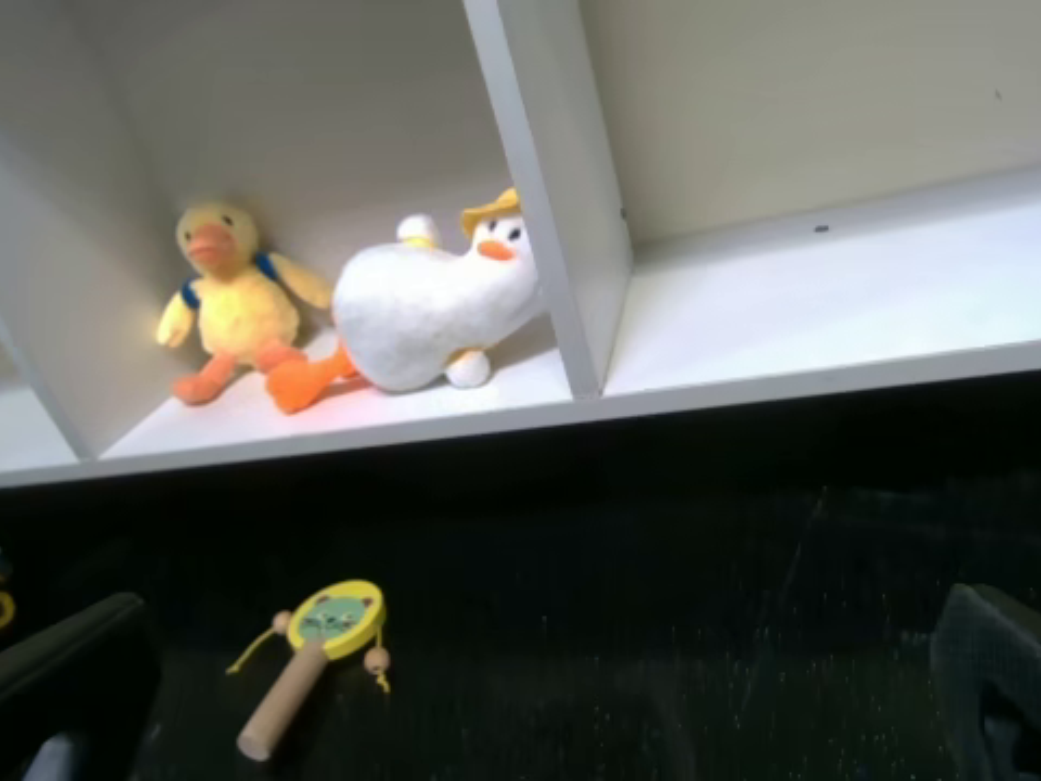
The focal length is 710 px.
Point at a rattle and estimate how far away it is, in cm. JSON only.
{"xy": [332, 625], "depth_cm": 34.1}
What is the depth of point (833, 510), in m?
0.334
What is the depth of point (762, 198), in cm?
44.6
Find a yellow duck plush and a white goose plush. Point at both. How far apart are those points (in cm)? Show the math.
Yellow duck plush: pixel (235, 296), depth ≈ 47.1 cm
White goose plush: pixel (428, 304), depth ≈ 34.6 cm
Difference across the image ≈ 14.2 cm
Depth difference = 47.1 - 34.6 = 12.5 cm
Straight-line distance = sqrt(difference across the image^2 + depth difference^2) = sqrt(14.2^2 + 12.5^2) = 18.9 cm
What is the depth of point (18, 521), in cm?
60.5
